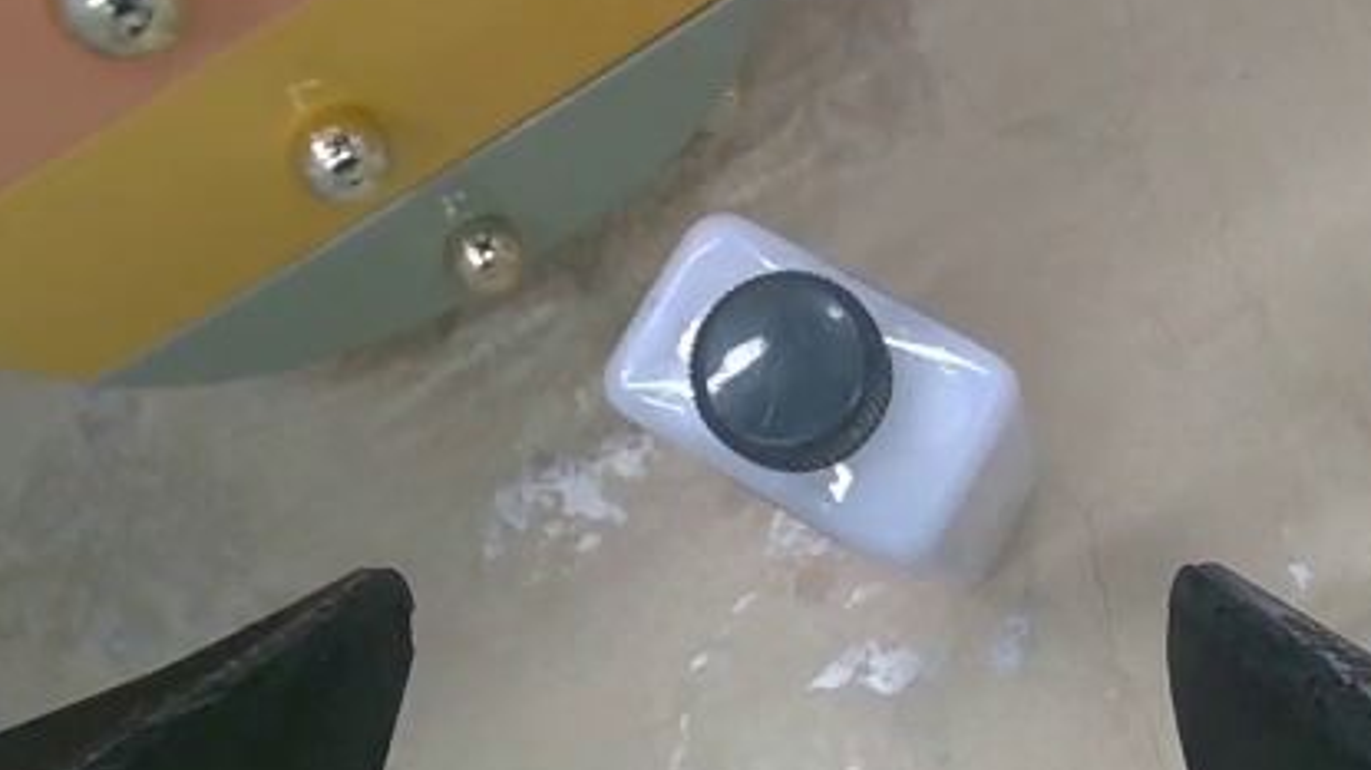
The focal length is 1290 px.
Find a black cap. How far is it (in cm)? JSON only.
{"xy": [791, 355], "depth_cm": 22.7}
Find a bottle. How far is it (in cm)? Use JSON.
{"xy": [873, 421], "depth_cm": 23.3}
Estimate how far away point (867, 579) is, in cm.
39.8
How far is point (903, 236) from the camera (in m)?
0.416
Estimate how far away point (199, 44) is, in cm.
25.6
